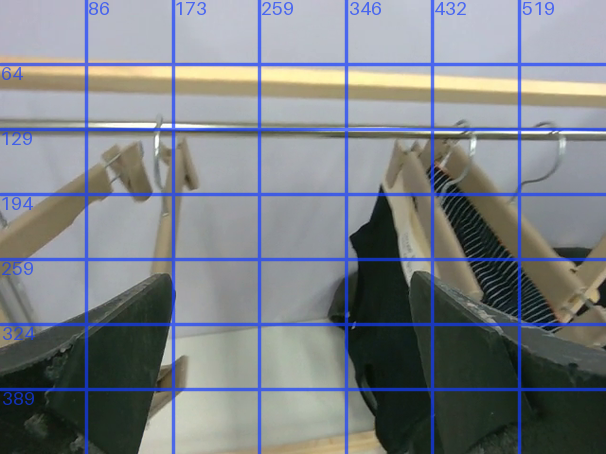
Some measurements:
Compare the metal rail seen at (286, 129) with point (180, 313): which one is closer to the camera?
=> the metal rail seen at (286, 129)
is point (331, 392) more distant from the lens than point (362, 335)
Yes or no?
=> yes
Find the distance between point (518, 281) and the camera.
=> approx. 37.3 cm
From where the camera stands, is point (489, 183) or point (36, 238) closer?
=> point (36, 238)
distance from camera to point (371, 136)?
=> approx. 29.3 cm
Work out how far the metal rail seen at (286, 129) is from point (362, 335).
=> approx. 31.8 cm
